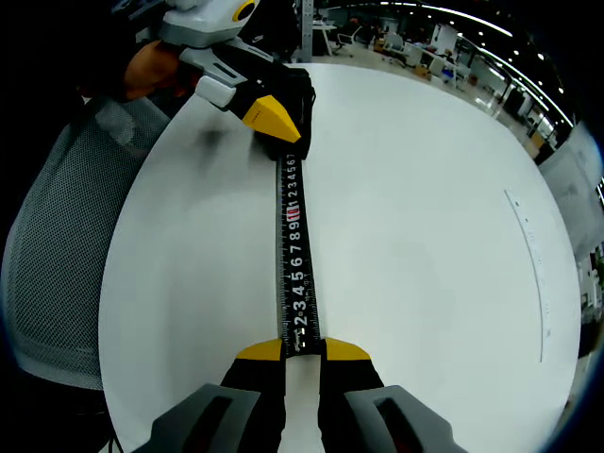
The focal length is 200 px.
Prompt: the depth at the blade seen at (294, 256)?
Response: about 0.13 meters

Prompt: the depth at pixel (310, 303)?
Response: about 0.12 meters

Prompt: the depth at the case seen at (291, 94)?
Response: about 0.15 meters

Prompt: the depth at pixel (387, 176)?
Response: about 0.18 meters

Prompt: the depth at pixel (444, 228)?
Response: about 0.16 meters

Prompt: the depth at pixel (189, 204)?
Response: about 0.16 meters

